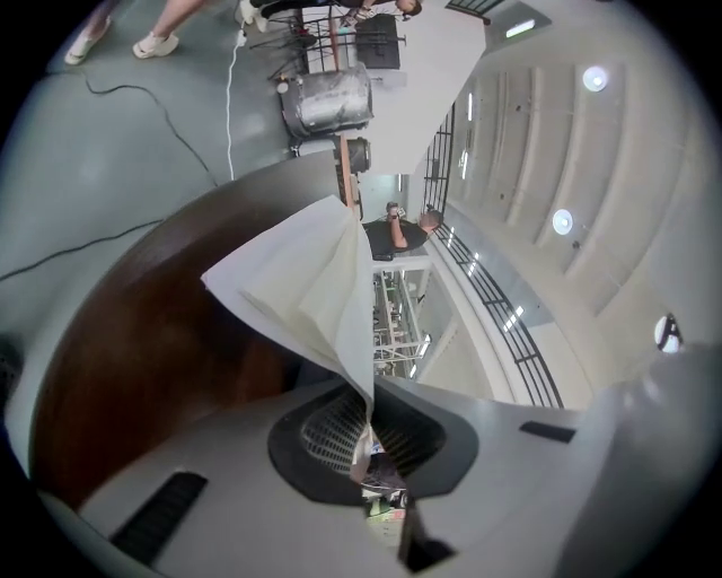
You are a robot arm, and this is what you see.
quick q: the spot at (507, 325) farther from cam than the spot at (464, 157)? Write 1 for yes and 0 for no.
0
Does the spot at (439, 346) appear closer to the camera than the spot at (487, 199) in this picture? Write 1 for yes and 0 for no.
1
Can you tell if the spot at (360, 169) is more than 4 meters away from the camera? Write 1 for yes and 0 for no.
0
